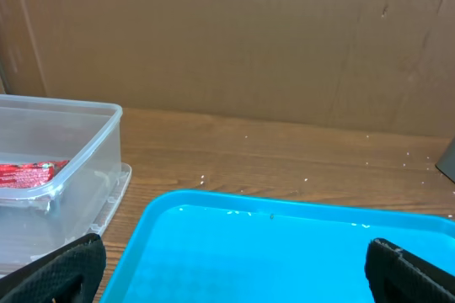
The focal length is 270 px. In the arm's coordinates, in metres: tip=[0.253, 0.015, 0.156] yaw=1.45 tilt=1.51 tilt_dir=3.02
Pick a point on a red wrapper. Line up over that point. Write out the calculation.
Red wrapper: pixel (13, 176)
Going straight down, the gripper lands: below the image
Gap right in the image ≈ -0.245 m
Gap up in the image ≈ 0.189 m
Image right, in the arm's axes = (cos(yaw), sin(yaw)) = (cos(1.45), sin(1.45)) = (0.121, 0.993)
Image up, in the arm's axes = (-sin(yaw), cos(yaw)) = (-0.993, 0.121)
Move = gap right * image right + gap up * image up = -0.245 * (0.121, 0.993) + 0.189 * (-0.993, 0.121) = (-0.217, -0.220) m
Target = tip + move = (0.253, 0.015) + (-0.217, -0.220) = (0.036, -0.205) m
Length of the move = sqrt((-0.217)^2 + (-0.220)^2) = 0.309 m
Already lined up (within 0.02 m)? 0.309 >= 0.02, so no
